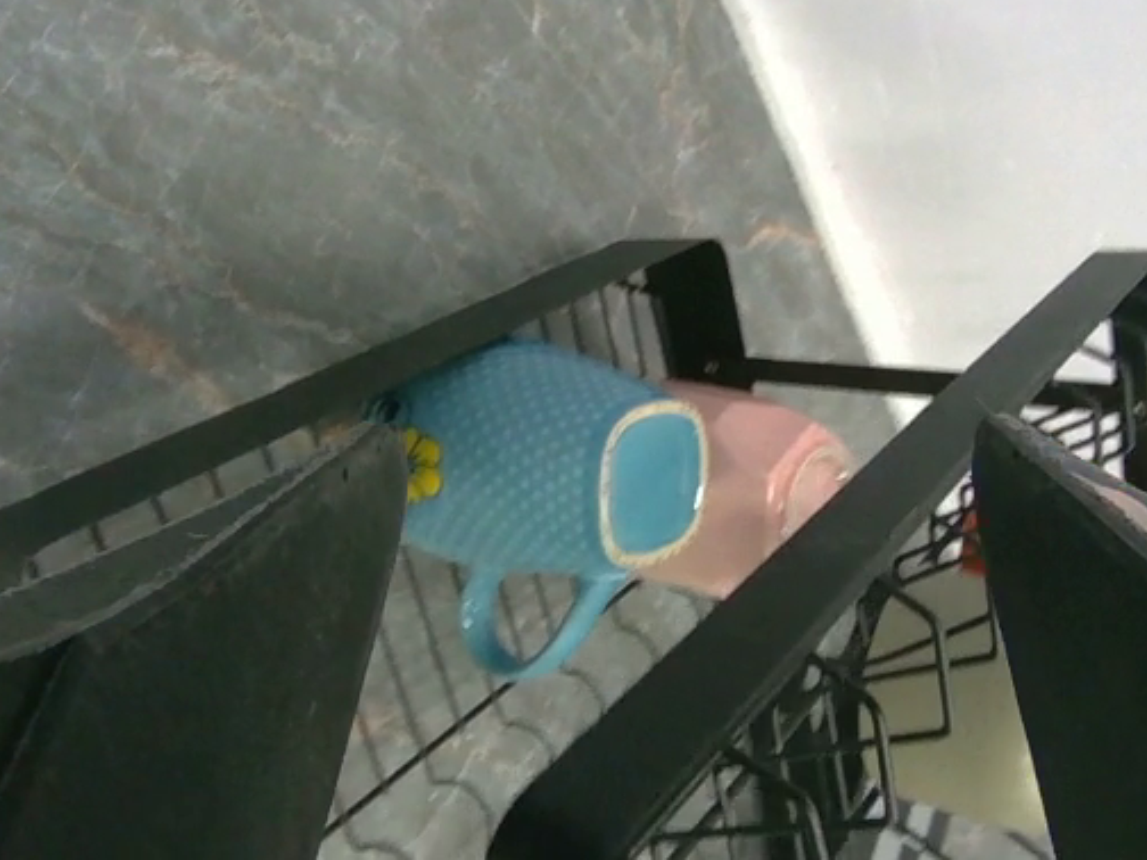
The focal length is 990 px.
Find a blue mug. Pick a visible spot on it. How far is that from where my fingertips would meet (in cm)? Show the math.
Where the fingertips would meet: pixel (682, 440), depth ≈ 14.9 cm
Blue mug: pixel (556, 456), depth ≈ 28.8 cm
Ahead = object depth − fingertip depth = 28.8 − 14.9 = 13.9 cm
Right of the fingertips ≈ -3.9 cm
Down from the fingertips ≈ 2.2 cm
Total distance = √(ahead² + right² + down²) = √(13.9² + (-3.9)² + 2.2²) = 14.6 cm
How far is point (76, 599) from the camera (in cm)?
8.3
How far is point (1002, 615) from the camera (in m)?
0.13
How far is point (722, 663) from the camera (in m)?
0.15
